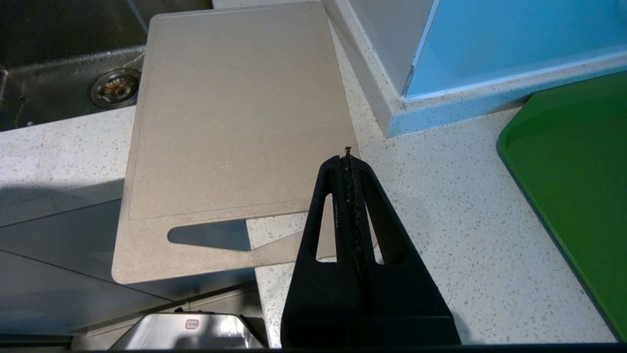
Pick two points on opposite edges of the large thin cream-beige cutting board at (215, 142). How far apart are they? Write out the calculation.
Real span: about 24.9 cm
Opposite edges: (130, 149), (353, 131)
Apparent span = sqrt((353 - 130)^2 + (149 - 131)^2) = 224 px
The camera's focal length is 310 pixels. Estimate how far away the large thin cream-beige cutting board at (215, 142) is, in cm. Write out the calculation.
Depth = focal length * real span / apparent span = 310 * 24.9 / 224 = 34.5 cm
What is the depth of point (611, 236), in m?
0.29
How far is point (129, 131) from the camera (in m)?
0.36
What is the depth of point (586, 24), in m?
0.29
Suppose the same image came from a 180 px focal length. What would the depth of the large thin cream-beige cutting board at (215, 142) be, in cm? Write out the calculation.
Depth = focal length * real span / apparent span = 180 * 24.9 / 224 = 20.0 cm
